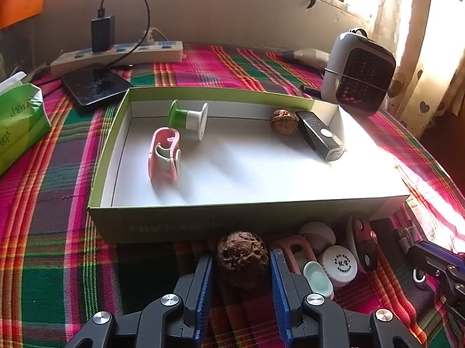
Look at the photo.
The vertical direction in the picture that takes the green-and-white spool to the shallow green box @ x=204, y=222 is down.
The way the brown walnut must go, vertically in the frame, to land at the black gadget is up.
the depth move for the black gadget to reach the brown walnut, relative to the camera, is closer
Relative to the pink clip, the brown walnut is on the right in the image.
Toward the shallow green box @ x=204, y=222, the pink clip must move in the image in this vertical direction: down.
the brown walnut is the destination; in depth from the camera, the pink clip goes closer
toward the green-and-white spool, the camera-relative depth direction for the brown walnut: farther
To sit at the horizontal centre of the frame, the black gadget should move left.
